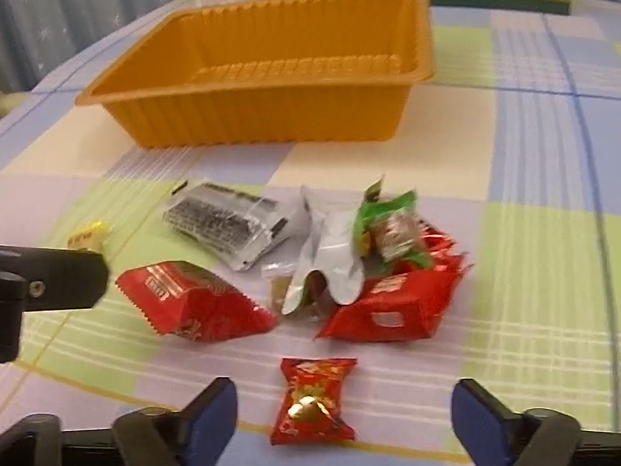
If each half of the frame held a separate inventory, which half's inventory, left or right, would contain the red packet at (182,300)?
Left.

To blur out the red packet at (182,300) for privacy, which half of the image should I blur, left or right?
Left.

